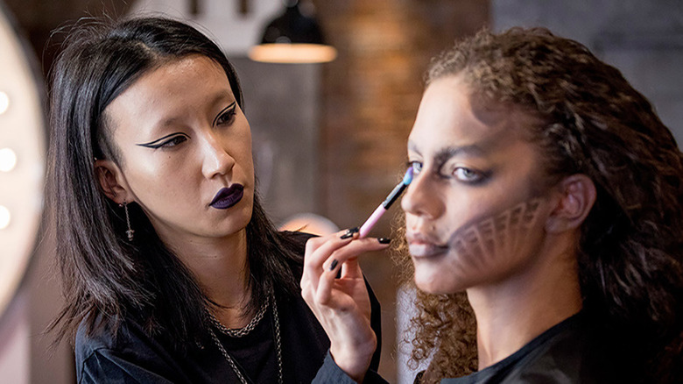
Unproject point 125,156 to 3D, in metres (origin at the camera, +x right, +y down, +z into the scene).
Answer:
(-0.37, -0.06, 1.14)

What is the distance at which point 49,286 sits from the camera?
8.48 feet

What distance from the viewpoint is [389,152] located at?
13.0 feet

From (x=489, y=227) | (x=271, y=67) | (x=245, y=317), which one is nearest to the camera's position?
(x=489, y=227)

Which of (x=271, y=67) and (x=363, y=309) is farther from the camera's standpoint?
(x=271, y=67)

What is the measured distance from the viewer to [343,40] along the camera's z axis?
3.95 metres

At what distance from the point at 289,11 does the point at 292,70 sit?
23.0 inches

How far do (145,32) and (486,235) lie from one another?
707 millimetres

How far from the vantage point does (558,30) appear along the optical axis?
3547 millimetres

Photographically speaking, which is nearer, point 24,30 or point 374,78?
point 24,30

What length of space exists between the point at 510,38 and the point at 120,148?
67cm

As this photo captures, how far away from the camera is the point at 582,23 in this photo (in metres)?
3.53

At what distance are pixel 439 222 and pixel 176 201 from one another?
0.50 m

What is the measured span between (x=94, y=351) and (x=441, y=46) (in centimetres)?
317

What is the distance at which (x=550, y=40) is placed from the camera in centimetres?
82

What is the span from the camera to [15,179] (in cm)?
240

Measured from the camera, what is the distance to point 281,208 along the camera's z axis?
3893mm

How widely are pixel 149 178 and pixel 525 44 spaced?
0.65 meters

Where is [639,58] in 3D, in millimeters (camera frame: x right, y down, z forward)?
(1545, -692, 3500)

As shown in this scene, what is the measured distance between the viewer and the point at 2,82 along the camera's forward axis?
2.41 meters

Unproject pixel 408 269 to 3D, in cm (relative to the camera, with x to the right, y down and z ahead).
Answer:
(11, 12, 107)

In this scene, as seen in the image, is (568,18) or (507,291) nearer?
(507,291)

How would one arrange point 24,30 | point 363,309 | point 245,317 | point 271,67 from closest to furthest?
point 363,309
point 245,317
point 24,30
point 271,67
